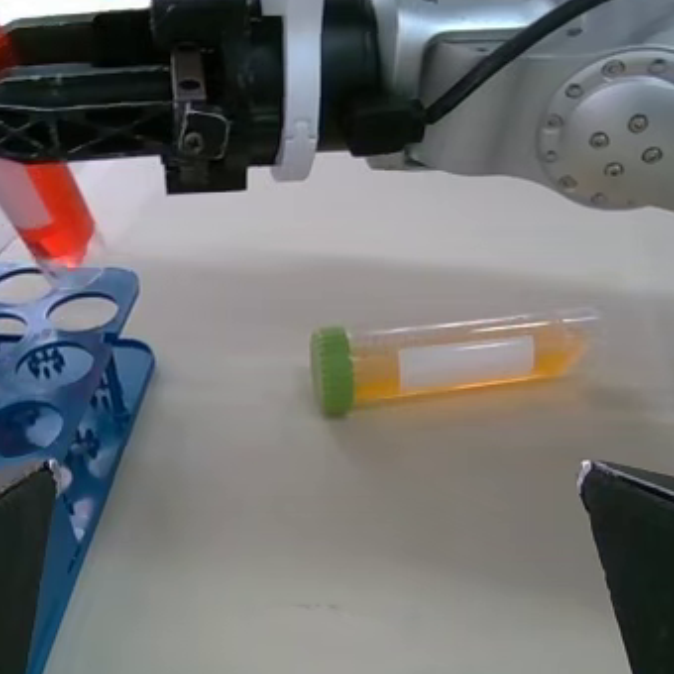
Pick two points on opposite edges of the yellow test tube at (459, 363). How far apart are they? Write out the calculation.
True span ≈ 11.4 cm
Opposite edges: (312, 373), (581, 355)
Span in pixels = √((581 - 312)² + (373 - 355)²) = 270 px
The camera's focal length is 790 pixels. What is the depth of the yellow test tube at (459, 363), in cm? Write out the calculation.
Depth = focal length · true span / span in pixels = 790 · 11.4 / 270 = 33.4 cm
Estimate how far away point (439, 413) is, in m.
0.330
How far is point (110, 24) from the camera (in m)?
0.247
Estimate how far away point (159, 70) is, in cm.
23.7
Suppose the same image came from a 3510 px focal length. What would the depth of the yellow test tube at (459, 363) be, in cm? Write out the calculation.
Depth = focal length · true span / span in pixels = 3510 · 11.4 / 270 = 148.2 cm
